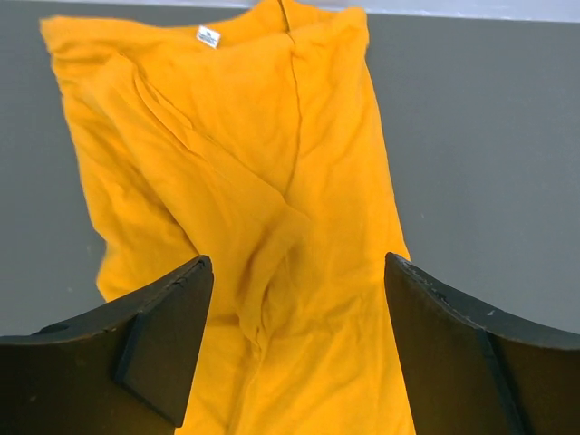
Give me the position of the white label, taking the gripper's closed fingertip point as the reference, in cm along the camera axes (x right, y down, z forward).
(-5.7, -13.8, 8.1)

